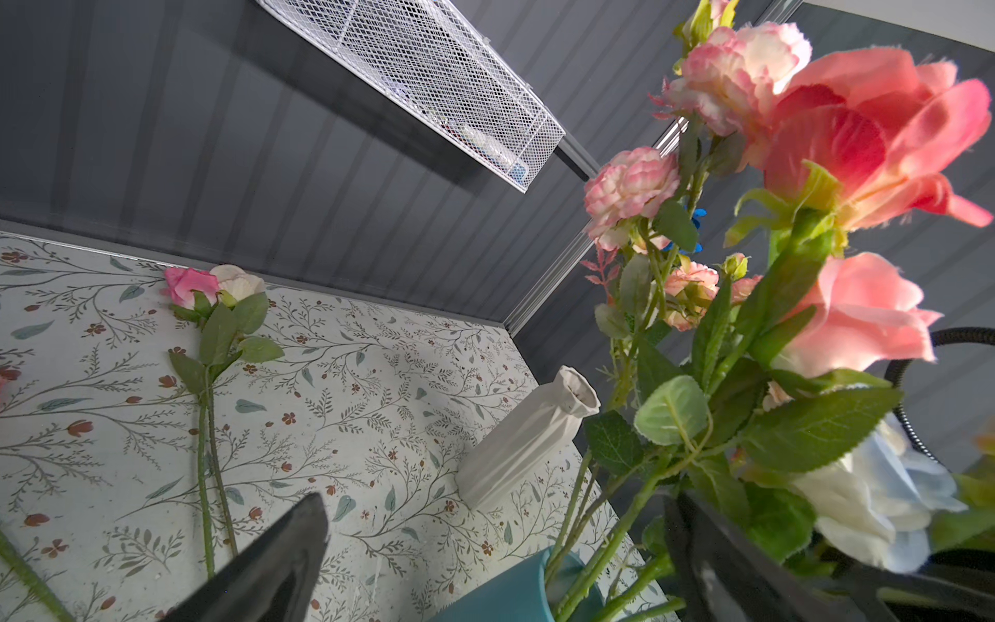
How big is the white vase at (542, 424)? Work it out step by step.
Physical size: about 24.6 cm
Endpoints: (462, 500), (588, 382)
Size in pixels = sqrt((588 - 462)^2 + (500 - 382)^2) = 173 px
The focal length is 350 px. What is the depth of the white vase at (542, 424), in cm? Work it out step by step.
Depth = focal length * physical size / size in pixels = 350 * 24.6 / 173 = 49.8 cm
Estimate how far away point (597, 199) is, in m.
0.227
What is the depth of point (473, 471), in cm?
51.3
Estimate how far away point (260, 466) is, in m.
0.386
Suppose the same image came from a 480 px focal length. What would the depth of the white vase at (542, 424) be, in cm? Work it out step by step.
Depth = focal length * physical size / size in pixels = 480 * 24.6 / 173 = 68.3 cm
